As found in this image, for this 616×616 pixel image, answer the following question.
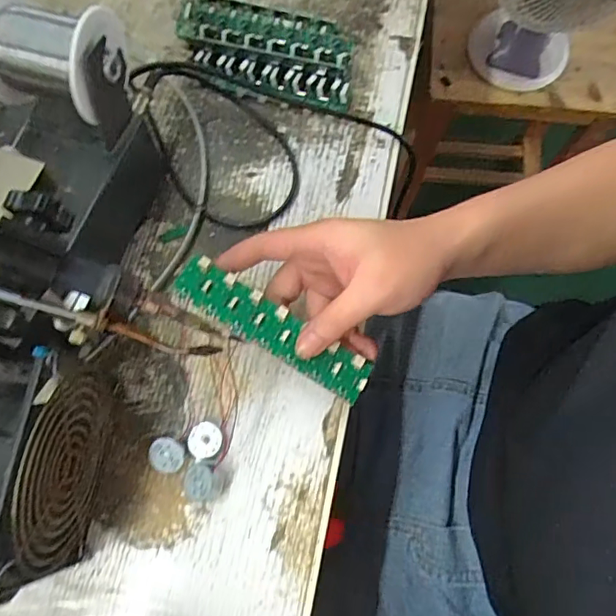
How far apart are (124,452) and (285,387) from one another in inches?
4.73

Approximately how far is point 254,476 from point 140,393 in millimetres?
100

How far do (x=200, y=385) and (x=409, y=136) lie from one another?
2.728 feet

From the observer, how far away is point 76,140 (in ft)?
1.12

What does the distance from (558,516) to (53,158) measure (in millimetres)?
430

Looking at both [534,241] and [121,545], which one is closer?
[121,545]

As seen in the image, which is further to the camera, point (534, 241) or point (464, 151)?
point (464, 151)

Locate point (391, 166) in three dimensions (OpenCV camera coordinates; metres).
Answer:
(0.068, -0.115, 0.436)

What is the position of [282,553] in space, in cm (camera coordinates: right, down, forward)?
(-1.7, 15.9, 32.7)

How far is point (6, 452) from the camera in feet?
0.76

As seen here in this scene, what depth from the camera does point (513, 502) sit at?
1.421ft

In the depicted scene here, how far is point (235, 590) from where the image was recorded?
321mm

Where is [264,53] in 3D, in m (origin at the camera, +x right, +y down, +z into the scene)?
(-0.036, -0.202, 0.421)

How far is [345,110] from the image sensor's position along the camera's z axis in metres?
0.43

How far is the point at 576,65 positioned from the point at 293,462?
781 mm

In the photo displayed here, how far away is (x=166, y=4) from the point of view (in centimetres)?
47.1

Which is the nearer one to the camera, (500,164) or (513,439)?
(513,439)

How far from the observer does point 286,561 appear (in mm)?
326

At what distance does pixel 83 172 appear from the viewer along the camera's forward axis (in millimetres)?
344

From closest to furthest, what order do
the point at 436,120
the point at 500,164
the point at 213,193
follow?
the point at 213,193 → the point at 436,120 → the point at 500,164

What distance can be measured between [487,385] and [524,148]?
2.607 feet

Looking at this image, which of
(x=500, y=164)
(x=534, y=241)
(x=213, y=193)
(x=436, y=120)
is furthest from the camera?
(x=500, y=164)

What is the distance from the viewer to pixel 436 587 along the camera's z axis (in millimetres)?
410
